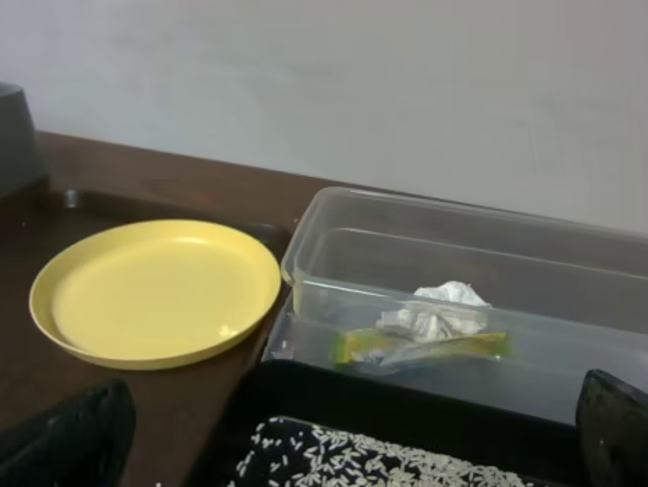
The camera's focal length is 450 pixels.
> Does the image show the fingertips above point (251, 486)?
Yes.
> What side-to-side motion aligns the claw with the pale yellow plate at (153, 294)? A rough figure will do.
About 0.16 meters to the left.
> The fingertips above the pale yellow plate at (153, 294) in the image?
No.
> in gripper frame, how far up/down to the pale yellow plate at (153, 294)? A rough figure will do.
You'd move 0.12 meters down.
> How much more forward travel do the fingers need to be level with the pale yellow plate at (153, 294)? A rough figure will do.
Close to 0.25 meters.
